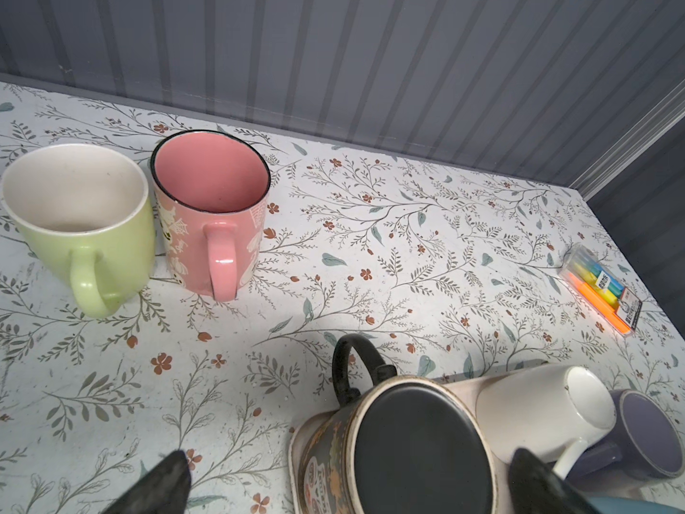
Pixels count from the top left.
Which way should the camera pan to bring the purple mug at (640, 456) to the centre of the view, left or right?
right
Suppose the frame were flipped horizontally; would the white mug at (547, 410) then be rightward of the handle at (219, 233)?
no
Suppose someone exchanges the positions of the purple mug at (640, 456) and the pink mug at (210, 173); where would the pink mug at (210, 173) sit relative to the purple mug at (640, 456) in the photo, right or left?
right
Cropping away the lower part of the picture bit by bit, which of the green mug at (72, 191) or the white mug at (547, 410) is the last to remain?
the green mug
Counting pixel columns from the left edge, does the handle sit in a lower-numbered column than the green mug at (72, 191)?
no
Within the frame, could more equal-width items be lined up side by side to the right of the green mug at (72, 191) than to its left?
yes
